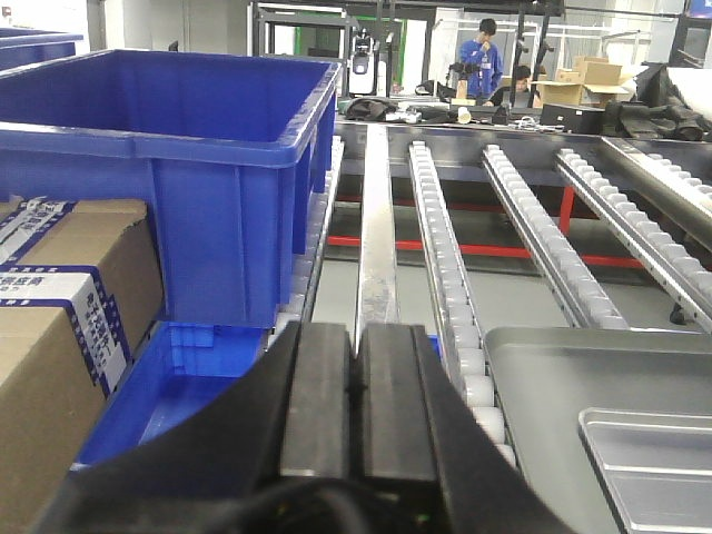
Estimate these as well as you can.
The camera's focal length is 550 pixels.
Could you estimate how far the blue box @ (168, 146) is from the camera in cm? Roughly 40.0 cm.
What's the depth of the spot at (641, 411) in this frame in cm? Roughly 41.3 cm.
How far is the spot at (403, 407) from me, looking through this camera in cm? Roughly 9.0 cm.
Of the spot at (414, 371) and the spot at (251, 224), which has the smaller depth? The spot at (414, 371).
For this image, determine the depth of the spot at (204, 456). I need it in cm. Roughly 7.1 cm.
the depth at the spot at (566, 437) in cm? Roughly 39.6 cm.
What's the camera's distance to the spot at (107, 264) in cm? Roughly 37.3 cm.
